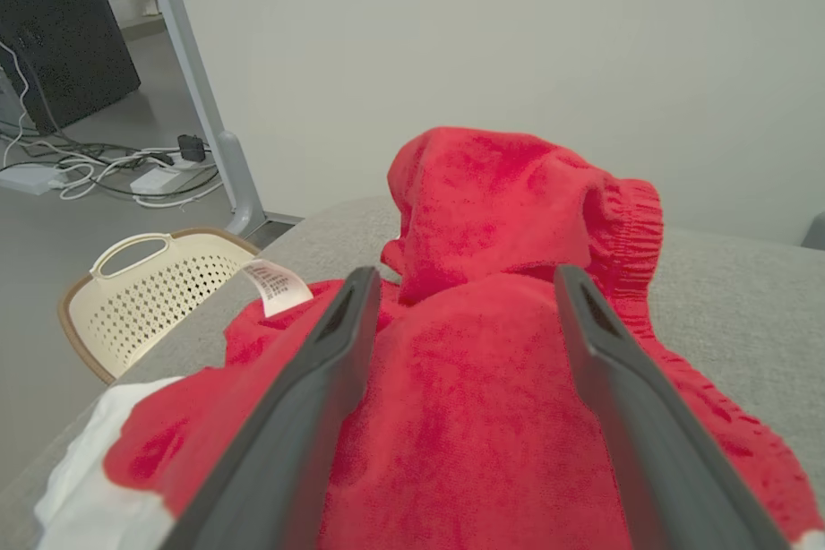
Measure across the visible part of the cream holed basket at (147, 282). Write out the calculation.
Real size: about 24.7 cm
Opposite edges: (73, 348), (209, 228)
Size in the image = sqrt((209 - 73)^2 + (348 - 228)^2) = 181 px
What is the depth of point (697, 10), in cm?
48.9
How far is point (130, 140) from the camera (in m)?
1.381
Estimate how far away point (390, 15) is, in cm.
58.8
